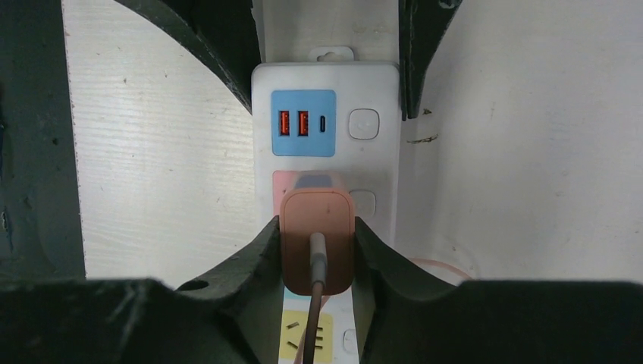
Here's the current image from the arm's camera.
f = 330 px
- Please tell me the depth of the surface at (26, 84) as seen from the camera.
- ~21.7cm
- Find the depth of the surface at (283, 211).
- ~11.5cm
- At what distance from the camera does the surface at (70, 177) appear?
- ~22.7cm
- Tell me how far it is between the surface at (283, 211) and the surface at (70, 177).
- ~19.7cm
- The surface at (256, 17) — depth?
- ~18.8cm
